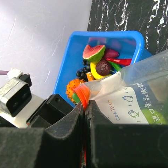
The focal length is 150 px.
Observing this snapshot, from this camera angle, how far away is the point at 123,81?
0.631 ft

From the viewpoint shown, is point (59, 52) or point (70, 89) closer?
point (70, 89)

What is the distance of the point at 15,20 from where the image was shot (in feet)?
2.10

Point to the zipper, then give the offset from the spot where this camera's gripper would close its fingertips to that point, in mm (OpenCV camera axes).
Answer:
(83, 95), offset (-2, -8, -9)

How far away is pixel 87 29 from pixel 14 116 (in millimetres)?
655

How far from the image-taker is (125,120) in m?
0.16

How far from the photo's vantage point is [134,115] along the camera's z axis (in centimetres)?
16.7

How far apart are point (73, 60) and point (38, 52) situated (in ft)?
0.57

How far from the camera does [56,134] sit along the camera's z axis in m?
0.07

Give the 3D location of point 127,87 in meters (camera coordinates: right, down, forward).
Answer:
(0.055, 0.005, 0.187)

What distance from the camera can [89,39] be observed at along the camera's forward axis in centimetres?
54.4

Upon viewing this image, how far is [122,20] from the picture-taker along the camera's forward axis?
56.2 cm

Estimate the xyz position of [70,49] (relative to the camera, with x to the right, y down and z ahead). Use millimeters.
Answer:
(-54, -143, 630)

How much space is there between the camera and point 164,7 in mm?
419

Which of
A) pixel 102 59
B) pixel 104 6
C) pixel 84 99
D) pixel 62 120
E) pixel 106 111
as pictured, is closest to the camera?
pixel 62 120

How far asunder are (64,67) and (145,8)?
369 millimetres

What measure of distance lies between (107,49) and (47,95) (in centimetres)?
36.2

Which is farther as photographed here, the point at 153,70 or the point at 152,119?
the point at 153,70
